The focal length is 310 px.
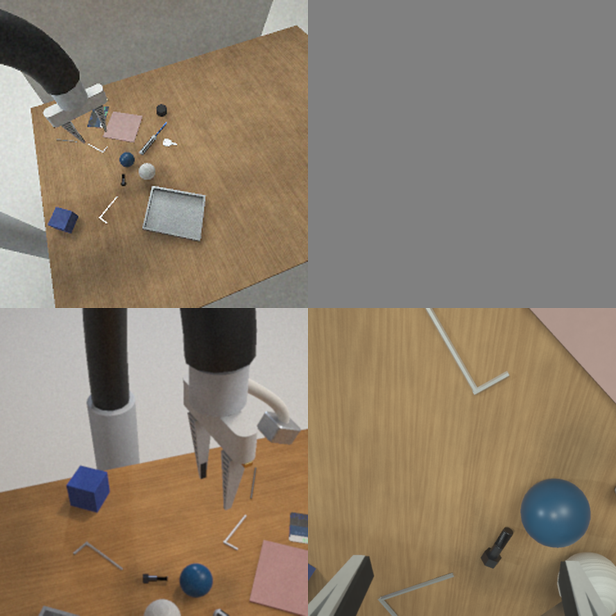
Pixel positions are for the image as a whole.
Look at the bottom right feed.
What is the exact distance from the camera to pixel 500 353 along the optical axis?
174mm

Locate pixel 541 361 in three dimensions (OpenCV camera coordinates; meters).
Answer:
(0.045, -0.057, 0.174)

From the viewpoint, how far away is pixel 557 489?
179mm

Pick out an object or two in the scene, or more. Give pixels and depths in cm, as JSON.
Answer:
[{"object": "ball", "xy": [555, 513], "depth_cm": 17.3}, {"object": "bolt", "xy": [494, 552], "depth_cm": 22.7}, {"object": "hex key", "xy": [459, 361], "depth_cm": 17.5}]

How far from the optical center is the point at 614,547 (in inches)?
9.02

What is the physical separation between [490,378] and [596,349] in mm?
59

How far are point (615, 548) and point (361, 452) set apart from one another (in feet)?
0.64

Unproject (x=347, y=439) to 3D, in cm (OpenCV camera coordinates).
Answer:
(-7.3, -1.5, 20.6)

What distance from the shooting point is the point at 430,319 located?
0.556ft

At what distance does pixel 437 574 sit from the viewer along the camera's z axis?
25.5cm

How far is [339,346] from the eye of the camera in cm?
18.0

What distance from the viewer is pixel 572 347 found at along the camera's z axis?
0.544ft

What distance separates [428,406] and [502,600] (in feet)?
0.57

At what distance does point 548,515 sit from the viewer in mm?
174
